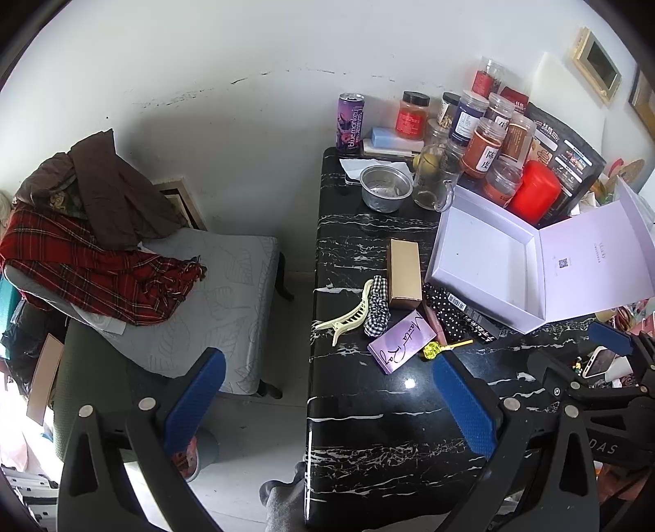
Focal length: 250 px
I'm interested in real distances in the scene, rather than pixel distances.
[request] how far apart the point at 328,140 and the point at 335,434
Use a full sentence.
[reply] The distance from the point at 328,140 to the point at 335,434 is 24 inches.
[request] how far apart the point at 209,229 and the point at 498,215
Use a full sentence.
[reply] The distance from the point at 209,229 to the point at 498,215 is 36 inches.
[request] how far apart the point at 401,122 and the point at 255,476
Use a full sentence.
[reply] The distance from the point at 401,122 to the point at 255,476 is 51 inches.
